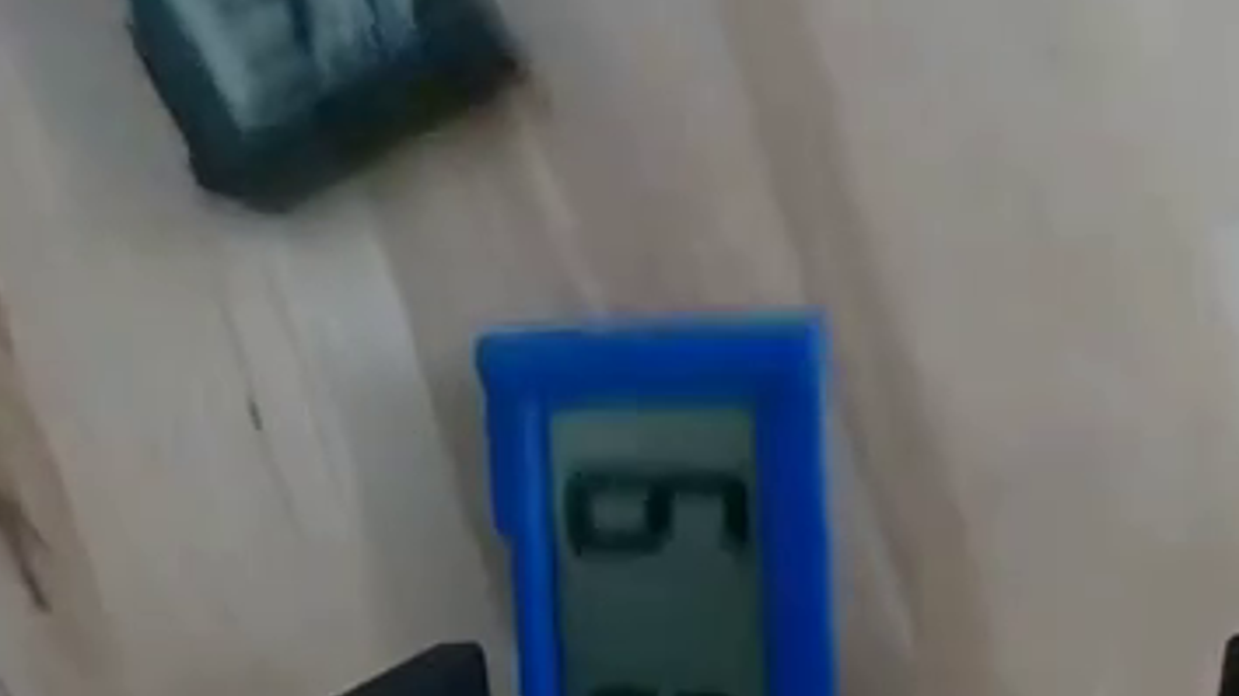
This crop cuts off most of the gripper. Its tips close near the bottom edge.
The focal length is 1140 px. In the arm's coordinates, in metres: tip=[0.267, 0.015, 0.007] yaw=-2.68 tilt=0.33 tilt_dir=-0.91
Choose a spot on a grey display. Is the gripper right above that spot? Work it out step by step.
Grey display: at (663, 627)
Where the gripper would land: (878, 636)
Error right in the image ≈ -0.023 m
Error up in the image ≈ 0.004 m
Image right, in the arm's axes = (cos(yaw), sin(yaw)) = (cos(-2.68), sin(-2.68)) = (-0.895, -0.445)
Image up, in the arm's axes = (-sin(yaw), cos(yaw)) = (0.445, -0.895)
Move = error right · image right + error up · image up = -0.023 · (-0.895, -0.445) + 0.004 · (0.445, -0.895) = (0.022, 0.007) m
Target = tip + move = (0.267, 0.015) + (0.022, 0.007) = (0.289, 0.022) m
Distance to move = √(0.022² + 0.007²) = 0.023 m
Lined up (within 0.02 m)? 0.023 ≥ 0.02, so no
